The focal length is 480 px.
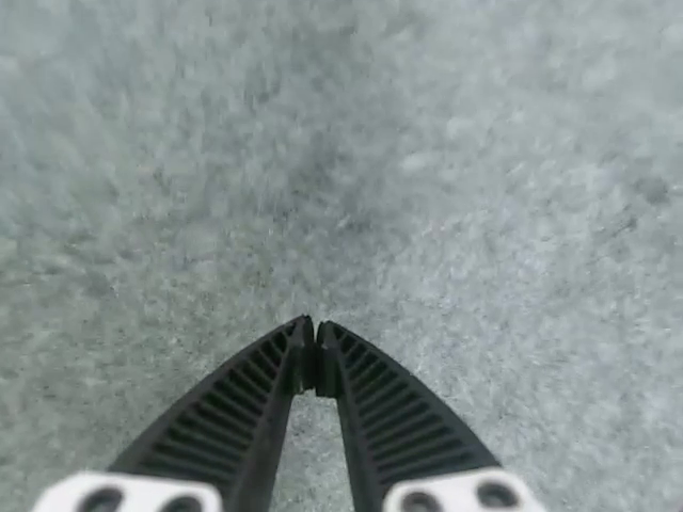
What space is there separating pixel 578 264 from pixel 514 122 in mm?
65

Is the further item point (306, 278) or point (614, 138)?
point (614, 138)

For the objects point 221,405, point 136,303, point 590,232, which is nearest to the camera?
point 221,405

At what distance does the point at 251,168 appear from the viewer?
18.4 centimetres

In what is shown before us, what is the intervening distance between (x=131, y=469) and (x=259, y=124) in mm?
139

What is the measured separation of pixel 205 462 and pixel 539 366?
0.149 m

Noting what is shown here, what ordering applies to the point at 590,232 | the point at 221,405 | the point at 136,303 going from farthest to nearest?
the point at 590,232 > the point at 136,303 > the point at 221,405

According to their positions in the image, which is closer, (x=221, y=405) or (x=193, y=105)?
(x=221, y=405)

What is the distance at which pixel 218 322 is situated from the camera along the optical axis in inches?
6.91

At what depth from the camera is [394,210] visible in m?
0.191

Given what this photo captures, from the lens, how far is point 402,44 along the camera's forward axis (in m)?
0.200

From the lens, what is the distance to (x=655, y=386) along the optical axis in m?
0.200

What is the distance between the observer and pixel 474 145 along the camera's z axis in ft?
0.655

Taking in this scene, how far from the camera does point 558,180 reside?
20.4 cm

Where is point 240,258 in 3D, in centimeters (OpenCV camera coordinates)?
(-4.2, 0.1, 17.9)

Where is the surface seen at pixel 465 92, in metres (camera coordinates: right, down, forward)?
(0.048, -0.069, 0.202)

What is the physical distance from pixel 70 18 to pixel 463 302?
185 millimetres

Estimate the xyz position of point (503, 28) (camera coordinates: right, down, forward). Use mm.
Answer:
(65, -99, 208)

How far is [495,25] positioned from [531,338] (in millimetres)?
134

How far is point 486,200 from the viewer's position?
19.8 cm

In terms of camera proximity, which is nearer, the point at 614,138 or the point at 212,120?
the point at 212,120

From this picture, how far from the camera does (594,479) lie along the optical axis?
190 mm

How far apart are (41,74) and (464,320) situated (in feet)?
0.604
